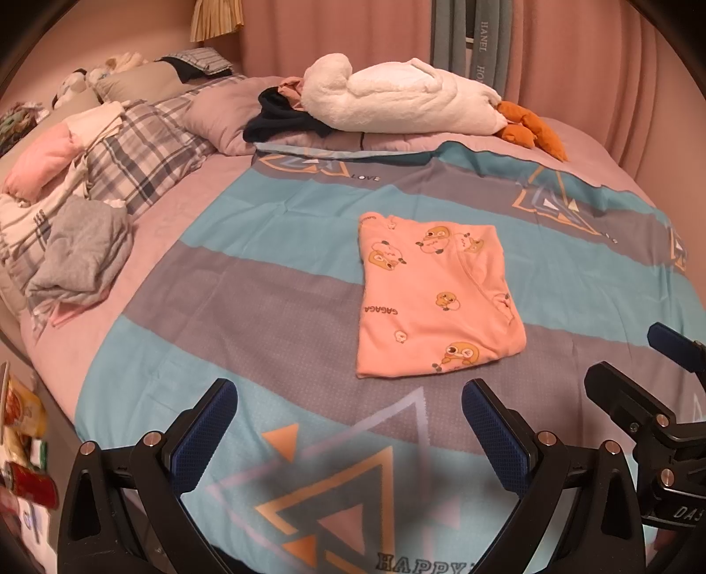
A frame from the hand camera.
Depth of the spot @ [397, 100] from the viewer, in inches? -> The estimated depth of the spot @ [397, 100] from the camera is 18 in.
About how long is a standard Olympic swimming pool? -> 50 metres
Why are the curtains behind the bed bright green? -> They aren't bright green; the curtains are mostly pink, with a grey strip between them.
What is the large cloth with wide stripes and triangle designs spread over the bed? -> It looks like a bedspread or blanket.
How far away does the point at [205, 270] sit from the point where this was shot, in inches? -> The picture puts the point at [205, 270] at a depth of 14 in.
How far does the bedspread @ [274, 274] lie from the point of view of this shot, in inches? -> Along the camera's viewing axis, the bedspread @ [274, 274] is 13 in out.
Compare the depth of the point at [372, 471] and the pink garment @ [435, 294]; which is closer to the camera? -> Between the point at [372, 471] and the pink garment @ [435, 294], the one more in the foreground is the point at [372, 471].
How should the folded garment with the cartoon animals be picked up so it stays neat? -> Support it from underneath, keeping it flat.
